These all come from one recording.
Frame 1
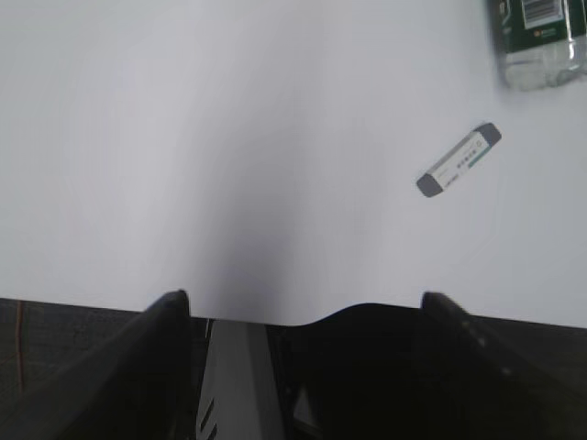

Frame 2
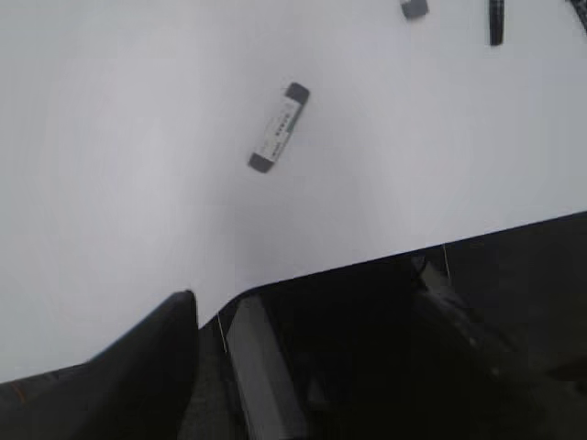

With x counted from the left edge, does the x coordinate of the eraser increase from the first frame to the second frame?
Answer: no
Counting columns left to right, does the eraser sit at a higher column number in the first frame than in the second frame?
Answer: yes
